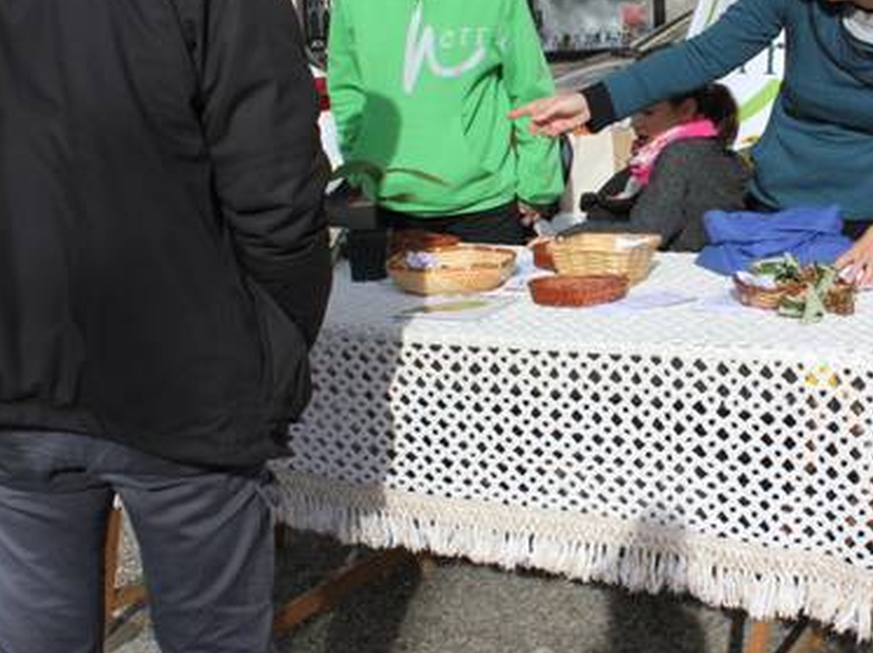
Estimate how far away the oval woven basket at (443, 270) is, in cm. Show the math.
Opposite edges: (387, 274), (516, 264)
Physical span ≈ 29.0 cm
Apparent span = sqrt((516 - 387)^2 + (274 - 264)^2) = 129 px
Focal length ≈ 1410 px
Depth = focal length * physical span / apparent span = 1410 * 29.0 / 129 = 317.0 cm
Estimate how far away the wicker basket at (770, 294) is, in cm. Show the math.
Opposite edges: (731, 280), (801, 292)
Physical span ≈ 14.4 cm
Apparent span = sqrt((801 - 731)^2 + (292 - 280)^2) = 71 px
Depth = focal length * physical span / apparent span = 1410 * 14.4 / 71 = 286.0 cm
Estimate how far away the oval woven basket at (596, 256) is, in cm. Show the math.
Opposite edges: (546, 249), (656, 256)
Physical span ≈ 24.7 cm
Apparent span = sqrt((656 - 546)^2 + (256 - 249)^2) = 110 px
Depth = focal length * physical span / apparent span = 1410 * 24.7 / 110 = 316.6 cm
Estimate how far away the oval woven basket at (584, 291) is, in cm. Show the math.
Opposite edges: (528, 291), (628, 291)
Physical span ≈ 21.3 cm
Apparent span = 628 - 528 = 100 px
Depth = focal length * physical span / apparent span = 1410 * 21.3 / 100 = 300.3 cm
